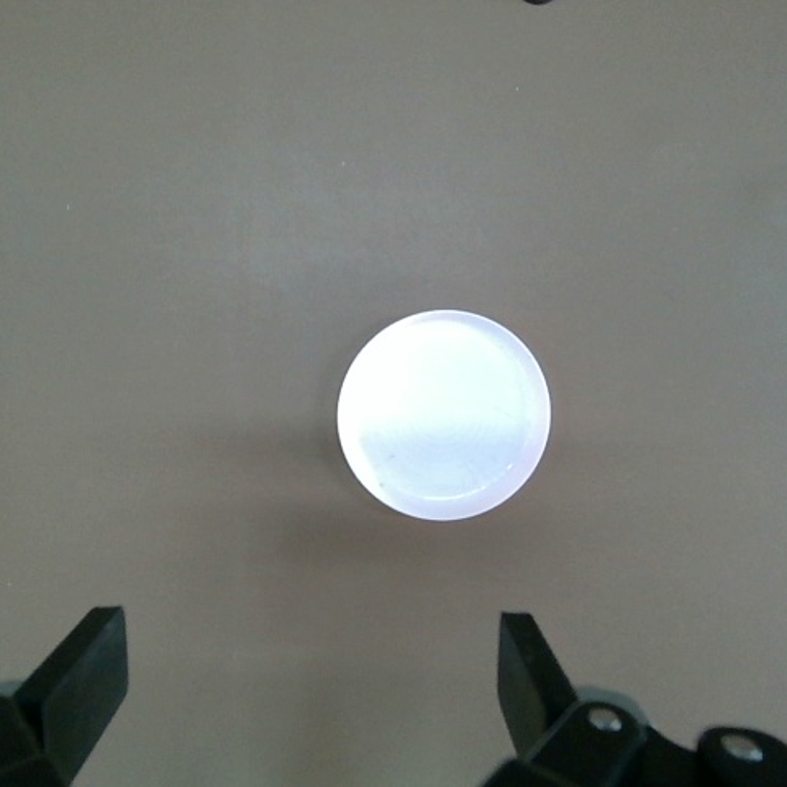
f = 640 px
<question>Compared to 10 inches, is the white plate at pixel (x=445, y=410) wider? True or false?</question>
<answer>False.</answer>
